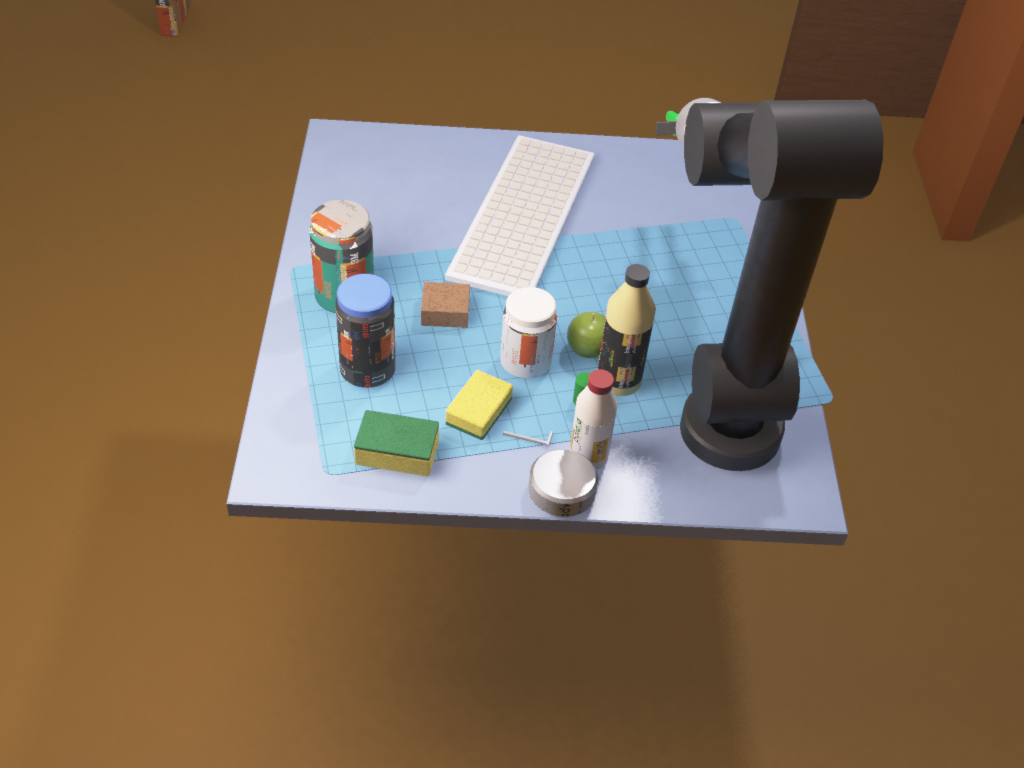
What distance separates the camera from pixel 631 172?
200.4 centimetres

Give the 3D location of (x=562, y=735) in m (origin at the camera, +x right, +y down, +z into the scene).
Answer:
(0.087, 0.605, 2.142)

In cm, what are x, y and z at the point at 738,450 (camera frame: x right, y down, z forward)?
(28.6, 8.4, 157.3)

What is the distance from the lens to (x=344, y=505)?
152.5 centimetres

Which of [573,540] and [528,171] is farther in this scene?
[573,540]

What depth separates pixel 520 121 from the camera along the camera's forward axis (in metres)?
3.336

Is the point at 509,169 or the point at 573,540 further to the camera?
the point at 573,540

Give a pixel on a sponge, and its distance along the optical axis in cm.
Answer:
(396, 443), 154.4 cm

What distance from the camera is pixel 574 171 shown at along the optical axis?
196.7 centimetres

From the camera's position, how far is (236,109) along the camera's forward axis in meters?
3.300

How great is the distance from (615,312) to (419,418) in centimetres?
28.2

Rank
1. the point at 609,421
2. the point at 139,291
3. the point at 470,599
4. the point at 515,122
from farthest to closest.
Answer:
the point at 515,122 → the point at 139,291 → the point at 470,599 → the point at 609,421

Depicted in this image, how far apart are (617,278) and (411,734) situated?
2.869ft

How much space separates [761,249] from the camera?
4.486 ft

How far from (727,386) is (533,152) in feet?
2.139

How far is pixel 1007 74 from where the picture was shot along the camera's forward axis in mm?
2752

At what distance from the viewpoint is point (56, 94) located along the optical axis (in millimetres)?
3300

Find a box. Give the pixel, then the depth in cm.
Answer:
(445, 304), 172.8 cm

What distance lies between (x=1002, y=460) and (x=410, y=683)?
1336 mm
